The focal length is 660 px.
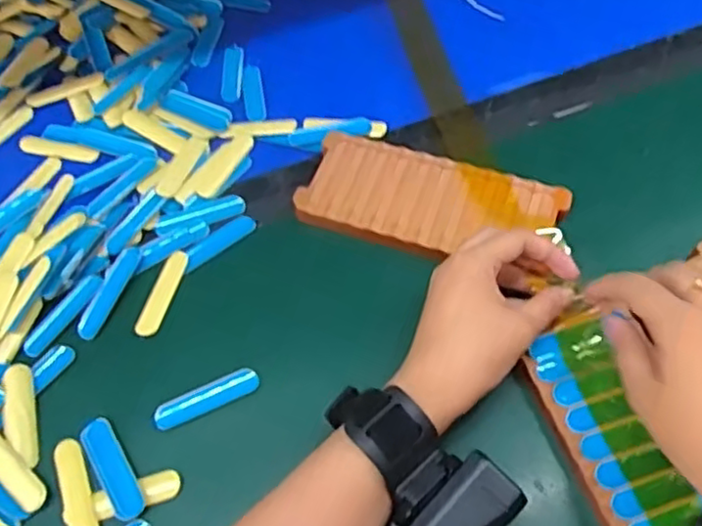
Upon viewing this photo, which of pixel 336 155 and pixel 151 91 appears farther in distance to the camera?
pixel 151 91

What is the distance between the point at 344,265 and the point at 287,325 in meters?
0.055

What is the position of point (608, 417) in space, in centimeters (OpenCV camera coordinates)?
(14.2, 8.5, 36.4)

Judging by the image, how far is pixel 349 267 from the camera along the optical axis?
43.5cm

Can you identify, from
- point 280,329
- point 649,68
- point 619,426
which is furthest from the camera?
point 649,68

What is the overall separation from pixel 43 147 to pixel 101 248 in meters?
0.122

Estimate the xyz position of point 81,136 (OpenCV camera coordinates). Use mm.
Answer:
(-209, -98, 514)

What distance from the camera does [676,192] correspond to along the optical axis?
494 millimetres

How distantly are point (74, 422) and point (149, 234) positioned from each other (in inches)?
5.34

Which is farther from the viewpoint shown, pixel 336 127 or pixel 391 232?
pixel 336 127

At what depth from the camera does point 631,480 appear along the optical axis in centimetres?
34.5

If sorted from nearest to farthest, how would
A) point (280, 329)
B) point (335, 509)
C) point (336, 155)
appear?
point (335, 509)
point (280, 329)
point (336, 155)

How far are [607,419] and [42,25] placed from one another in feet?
1.820

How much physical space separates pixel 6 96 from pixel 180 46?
0.480 ft

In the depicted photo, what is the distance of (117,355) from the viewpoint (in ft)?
1.354

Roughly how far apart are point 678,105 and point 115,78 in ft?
1.489

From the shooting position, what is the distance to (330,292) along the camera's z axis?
0.428 meters

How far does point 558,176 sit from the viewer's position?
48.1 centimetres

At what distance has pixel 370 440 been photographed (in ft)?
1.051

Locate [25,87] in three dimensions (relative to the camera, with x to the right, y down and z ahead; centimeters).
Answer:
(-26.7, -14.5, 54.5)

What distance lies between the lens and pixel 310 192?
45.7cm

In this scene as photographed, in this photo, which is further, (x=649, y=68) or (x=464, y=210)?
(x=649, y=68)

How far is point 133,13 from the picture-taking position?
58.2 cm
